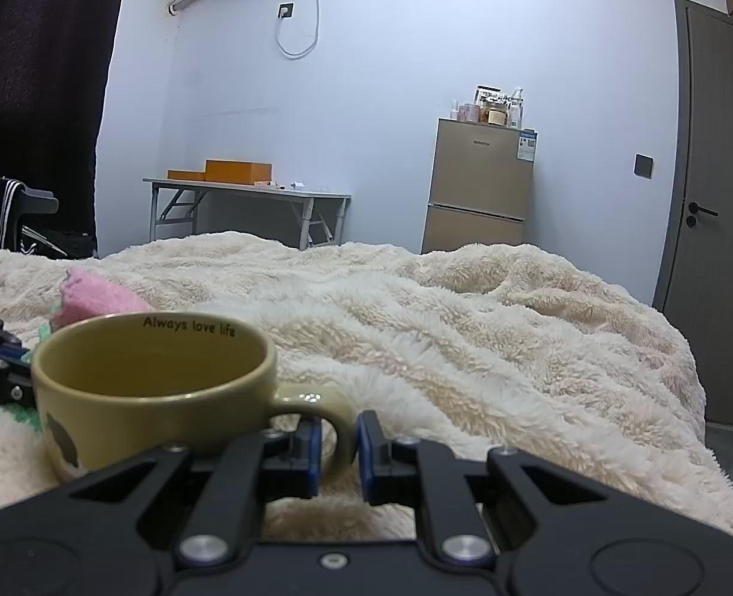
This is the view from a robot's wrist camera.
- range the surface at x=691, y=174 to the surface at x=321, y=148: 1.8 metres.
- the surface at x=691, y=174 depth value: 1.6 metres.
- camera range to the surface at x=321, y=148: 2.2 metres.
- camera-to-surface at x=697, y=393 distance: 0.5 metres.
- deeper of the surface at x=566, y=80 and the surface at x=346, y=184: The surface at x=346, y=184.
